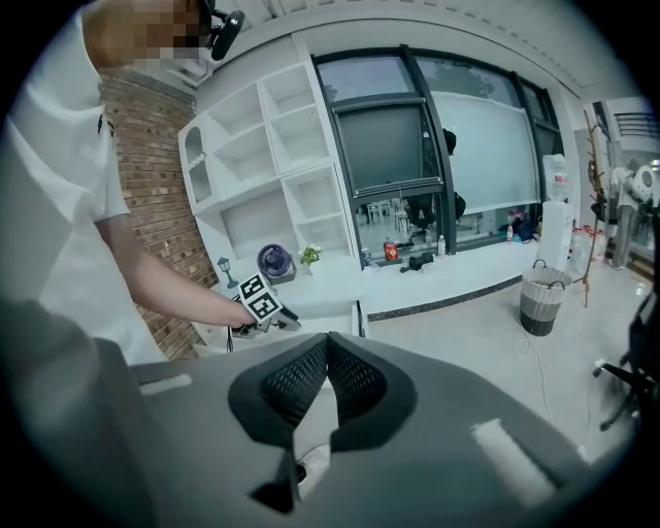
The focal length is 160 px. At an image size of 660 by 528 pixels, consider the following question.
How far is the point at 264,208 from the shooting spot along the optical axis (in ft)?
3.508

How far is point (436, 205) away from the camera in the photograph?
4.281ft

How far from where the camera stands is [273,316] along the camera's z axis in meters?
0.360

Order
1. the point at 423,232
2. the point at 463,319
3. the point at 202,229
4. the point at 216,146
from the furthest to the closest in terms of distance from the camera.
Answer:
1. the point at 423,232
2. the point at 463,319
3. the point at 202,229
4. the point at 216,146

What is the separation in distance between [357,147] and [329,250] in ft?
3.117

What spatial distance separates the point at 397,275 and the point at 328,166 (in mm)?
1013

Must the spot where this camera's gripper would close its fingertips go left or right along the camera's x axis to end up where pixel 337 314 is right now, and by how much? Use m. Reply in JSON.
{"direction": "right", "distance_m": 0.037}

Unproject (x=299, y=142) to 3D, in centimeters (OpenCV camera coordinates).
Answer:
(-20.0, -75.2, 85.8)

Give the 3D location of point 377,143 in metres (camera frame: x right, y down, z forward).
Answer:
(0.420, -1.028, 1.168)

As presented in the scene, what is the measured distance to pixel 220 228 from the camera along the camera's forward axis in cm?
106.6

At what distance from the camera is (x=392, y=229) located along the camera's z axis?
1464 mm

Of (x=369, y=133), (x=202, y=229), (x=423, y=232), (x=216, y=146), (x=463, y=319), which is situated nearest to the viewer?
(x=216, y=146)

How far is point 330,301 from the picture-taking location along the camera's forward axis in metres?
0.523

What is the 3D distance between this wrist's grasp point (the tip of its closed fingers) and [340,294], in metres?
0.439

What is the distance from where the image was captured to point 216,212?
40.68 inches

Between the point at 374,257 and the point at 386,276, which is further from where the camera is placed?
the point at 374,257

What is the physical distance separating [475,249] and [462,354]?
1079 mm

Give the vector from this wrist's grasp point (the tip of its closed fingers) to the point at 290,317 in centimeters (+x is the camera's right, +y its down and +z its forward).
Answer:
(-10.4, 10.6, 30.1)

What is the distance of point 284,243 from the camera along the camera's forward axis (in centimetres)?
114.7

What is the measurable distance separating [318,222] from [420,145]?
120.8cm

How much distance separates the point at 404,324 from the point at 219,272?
5.036 feet

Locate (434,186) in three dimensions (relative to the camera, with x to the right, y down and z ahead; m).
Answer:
(0.926, -0.654, 1.163)

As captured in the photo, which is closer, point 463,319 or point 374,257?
point 463,319

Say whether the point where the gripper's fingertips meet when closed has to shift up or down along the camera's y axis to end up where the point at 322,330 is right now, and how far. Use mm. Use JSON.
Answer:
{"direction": "down", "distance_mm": 216}

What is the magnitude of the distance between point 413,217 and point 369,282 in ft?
2.536

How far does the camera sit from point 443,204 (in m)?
1.226
